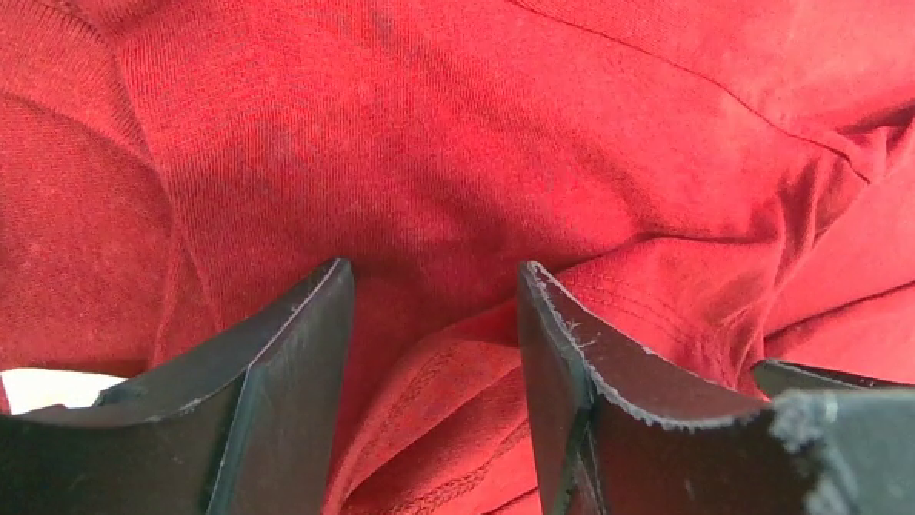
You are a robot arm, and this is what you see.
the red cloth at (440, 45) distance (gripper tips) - 5.5 centimeters
